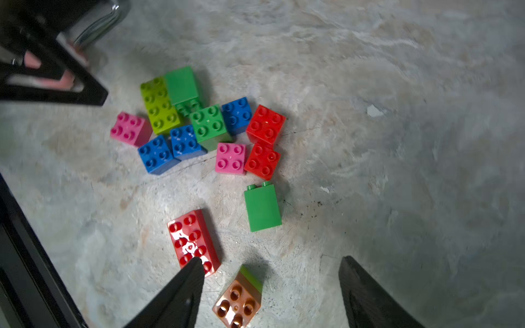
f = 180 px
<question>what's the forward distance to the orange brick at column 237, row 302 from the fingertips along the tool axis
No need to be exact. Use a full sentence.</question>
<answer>Along where the gripper points, the separation between its tips and the orange brick at column 237, row 302 is 3 centimeters.</answer>
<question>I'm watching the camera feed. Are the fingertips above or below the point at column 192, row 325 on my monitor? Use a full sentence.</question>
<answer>In the shot, the fingertips are above the point at column 192, row 325.</answer>
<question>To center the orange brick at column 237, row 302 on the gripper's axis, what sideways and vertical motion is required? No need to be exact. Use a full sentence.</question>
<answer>It's 3 centimeters left and 9 centimeters down in the gripper's frame.</answer>
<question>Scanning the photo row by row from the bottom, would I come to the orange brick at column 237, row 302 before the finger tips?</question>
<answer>Yes.</answer>
